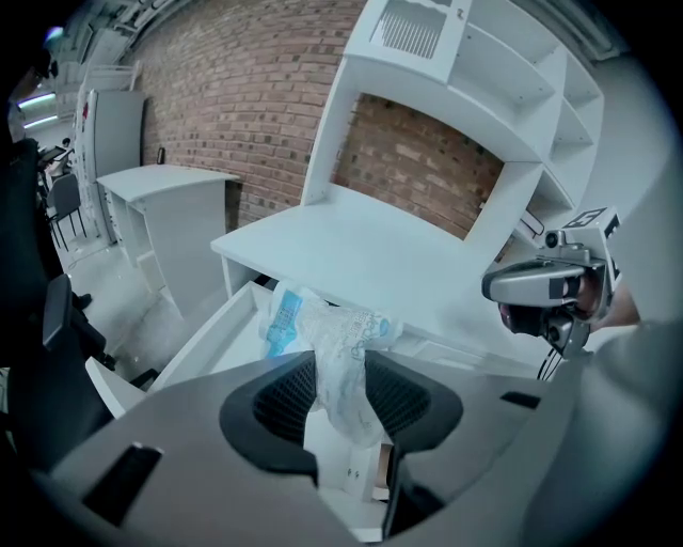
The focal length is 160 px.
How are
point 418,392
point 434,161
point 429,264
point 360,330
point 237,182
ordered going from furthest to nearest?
point 237,182, point 434,161, point 429,264, point 360,330, point 418,392

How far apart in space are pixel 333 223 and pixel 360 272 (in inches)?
8.99

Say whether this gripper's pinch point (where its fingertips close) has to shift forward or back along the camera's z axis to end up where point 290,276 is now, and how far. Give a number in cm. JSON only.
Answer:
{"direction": "forward", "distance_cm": 12.5}

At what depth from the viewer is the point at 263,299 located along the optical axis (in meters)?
0.350

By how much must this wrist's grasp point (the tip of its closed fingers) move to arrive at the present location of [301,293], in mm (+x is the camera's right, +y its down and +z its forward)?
(-43, -36, 30)

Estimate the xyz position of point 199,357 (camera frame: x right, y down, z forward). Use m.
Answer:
(-0.256, 0.152, 0.217)

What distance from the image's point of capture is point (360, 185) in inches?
28.27

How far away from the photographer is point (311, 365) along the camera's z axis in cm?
10.1

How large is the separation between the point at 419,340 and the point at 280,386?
25.3 cm

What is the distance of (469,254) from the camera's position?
0.588 m

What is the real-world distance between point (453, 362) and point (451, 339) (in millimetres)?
85

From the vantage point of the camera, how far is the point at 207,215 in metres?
0.695

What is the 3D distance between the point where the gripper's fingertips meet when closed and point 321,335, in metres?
0.023

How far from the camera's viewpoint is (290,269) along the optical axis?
0.809 feet

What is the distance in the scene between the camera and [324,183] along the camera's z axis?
62.6 centimetres

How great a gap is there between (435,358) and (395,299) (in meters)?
0.147

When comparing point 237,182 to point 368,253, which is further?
point 237,182

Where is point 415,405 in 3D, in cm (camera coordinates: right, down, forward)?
(3.6, 6.4, 6.1)

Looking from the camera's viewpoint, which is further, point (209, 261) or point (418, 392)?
point (209, 261)

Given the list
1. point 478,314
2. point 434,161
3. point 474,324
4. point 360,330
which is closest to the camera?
point 360,330

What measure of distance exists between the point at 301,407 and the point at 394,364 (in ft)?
0.223

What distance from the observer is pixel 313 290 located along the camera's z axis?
0.231m

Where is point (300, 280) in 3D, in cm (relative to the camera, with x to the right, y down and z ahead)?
(-5.9, 1.1, 23.4)

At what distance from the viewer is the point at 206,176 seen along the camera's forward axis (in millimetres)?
647

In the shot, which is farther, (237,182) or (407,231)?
(237,182)

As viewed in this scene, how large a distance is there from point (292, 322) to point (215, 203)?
0.967 m

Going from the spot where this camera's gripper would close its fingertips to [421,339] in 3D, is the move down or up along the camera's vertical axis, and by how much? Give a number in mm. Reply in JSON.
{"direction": "down", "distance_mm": 59}
